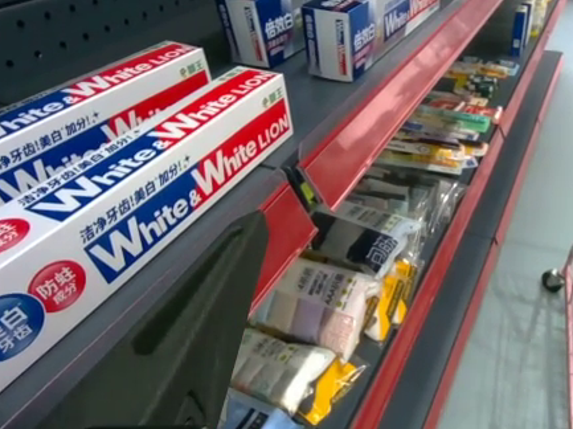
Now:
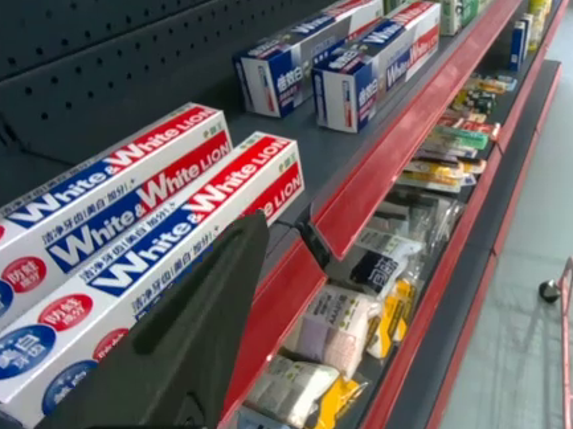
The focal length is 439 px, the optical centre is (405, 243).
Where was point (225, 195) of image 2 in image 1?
[198, 122]
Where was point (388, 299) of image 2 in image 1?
[387, 279]
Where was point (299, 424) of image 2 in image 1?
[293, 408]
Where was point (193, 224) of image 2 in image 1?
[159, 150]
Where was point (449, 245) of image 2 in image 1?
[449, 229]
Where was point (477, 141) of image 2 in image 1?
[478, 124]
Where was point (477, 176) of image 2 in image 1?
[478, 159]
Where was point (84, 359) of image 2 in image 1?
[16, 292]
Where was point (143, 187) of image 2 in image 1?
[108, 123]
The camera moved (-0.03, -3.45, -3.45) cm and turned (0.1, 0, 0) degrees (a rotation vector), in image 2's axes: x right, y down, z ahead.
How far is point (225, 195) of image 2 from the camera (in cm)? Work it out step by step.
In image 1: (198, 122)
Lens distortion: small
With the camera's turn undone = (198, 122) rotated by (-0.1, 0, 0) degrees = (198, 123)
Shift in y = 123 - 195 = -72 px
Pixels from centre = 123 - 243 = -120 px
Depth = (focal length · move down - pixels from centre · move ahead) / shift = (439 · (-3.45) - (-120) · (-3.45)) / (-72) = (-1514.55 - 414) / (-72) = -1928.55 / (-72) = 26.8 cm
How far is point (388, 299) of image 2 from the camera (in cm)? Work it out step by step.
In image 1: (387, 279)
Lens distortion: small
With the camera's turn undone = (387, 279) rotated by (-0.1, 0, 0) degrees = (387, 280)
Shift in y = 280 - 299 = -19 px
Pixels from centre = 280 - 243 = 37 px
Depth = (focal length · move down - pixels from centre · move ahead) / shift = (439 · (-3.45) - 37 · (-3.45)) / (-19) = (-1514.55 - (-127.65)) / (-19) = -1386.9 / (-19) = 73.0 cm
